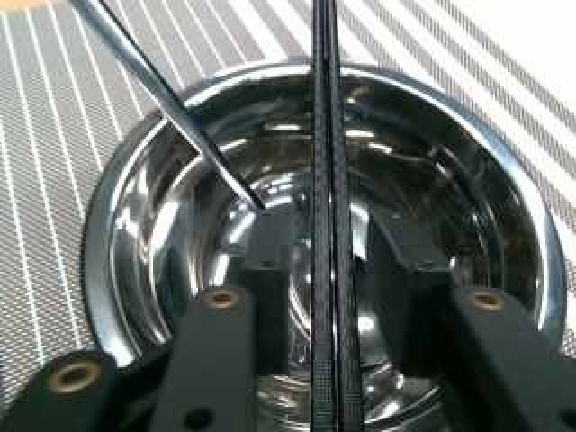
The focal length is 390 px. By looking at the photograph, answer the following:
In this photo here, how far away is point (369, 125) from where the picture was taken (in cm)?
15.3

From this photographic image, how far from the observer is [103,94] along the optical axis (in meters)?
0.206

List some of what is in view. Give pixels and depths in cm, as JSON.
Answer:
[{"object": "steel bowl", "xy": [137, 207], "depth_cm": 12.3}, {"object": "silver stick", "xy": [175, 99], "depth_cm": 13.1}]

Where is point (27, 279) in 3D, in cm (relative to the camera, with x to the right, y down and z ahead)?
(-10.4, 2.6, 15.7)

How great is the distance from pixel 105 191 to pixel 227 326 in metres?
0.074

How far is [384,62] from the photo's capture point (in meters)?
0.224

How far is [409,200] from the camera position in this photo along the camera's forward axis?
15.3cm

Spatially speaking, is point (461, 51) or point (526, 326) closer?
point (526, 326)

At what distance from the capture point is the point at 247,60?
8.72 inches

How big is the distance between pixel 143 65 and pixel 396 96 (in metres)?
0.089

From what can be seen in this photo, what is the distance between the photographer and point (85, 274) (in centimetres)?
10.4

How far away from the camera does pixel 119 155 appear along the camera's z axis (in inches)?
4.83

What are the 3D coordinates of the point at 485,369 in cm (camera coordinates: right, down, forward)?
(2.9, 2.2, 5.6)

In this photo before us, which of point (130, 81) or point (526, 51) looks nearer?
point (130, 81)

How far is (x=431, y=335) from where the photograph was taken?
7.5 centimetres

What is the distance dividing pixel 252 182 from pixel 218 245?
0.099 feet

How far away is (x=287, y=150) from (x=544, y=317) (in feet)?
0.342
